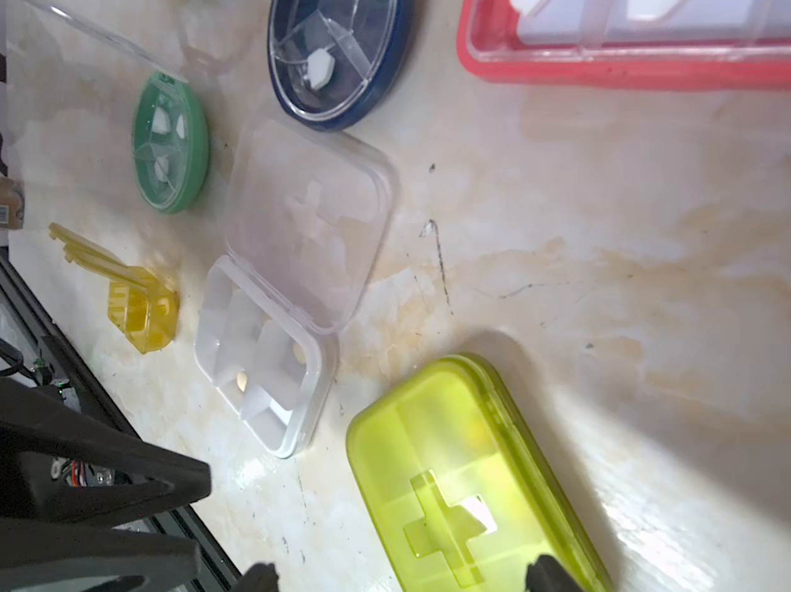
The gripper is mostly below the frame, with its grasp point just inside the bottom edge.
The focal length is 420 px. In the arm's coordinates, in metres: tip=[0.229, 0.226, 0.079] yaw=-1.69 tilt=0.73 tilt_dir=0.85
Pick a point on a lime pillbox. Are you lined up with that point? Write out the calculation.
Lime pillbox: at (467, 504)
Where the gripper would land if lowered vertically: (505, 505)
Offset right in the picture ≈ -0.014 m
Offset up in the picture ≈ -0.004 m
Picture right, in the arm's axes = (cos(yaw), sin(yaw)) = (cos(-1.69), sin(-1.69)) = (-0.119, -0.993)
Picture up, in the arm's axes = (-sin(yaw), cos(yaw)) = (0.993, -0.119)
Move = offset right · picture right + offset up · picture up = -0.014 · (-0.119, -0.993) + (-0.004) · (0.993, -0.119) = (-0.002, 0.014) m
Goal = tip + move = (0.229, 0.226) + (-0.002, 0.014) = (0.227, 0.240) m
Length of the move = √((-0.002)² + 0.014²) = 0.014 m
Lined up (within 0.02 m)? 0.014 < 0.02, so yes
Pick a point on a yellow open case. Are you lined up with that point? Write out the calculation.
Yellow open case: at (141, 308)
Where the gripper would land if lowered vertically: (505, 505)
Offset right in the picture ≈ -0.265 m
Offset up in the picture ≈ 0.059 m
Picture right, in the arm's axes = (cos(yaw), sin(yaw)) = (cos(-1.69), sin(-1.69)) = (-0.119, -0.993)
Picture up, in the arm's axes = (-sin(yaw), cos(yaw)) = (0.993, -0.119)
Move = offset right · picture right + offset up · picture up = -0.265 · (-0.119, -0.993) + 0.059 · (0.993, -0.119) = (0.090, 0.256) m
Goal = tip + move = (0.229, 0.226) + (0.090, 0.256) = (0.319, 0.482) m
Length of the move = √(0.090² + 0.256²) = 0.271 m
Lined up (within 0.02 m)? 0.271 ≥ 0.02, so no
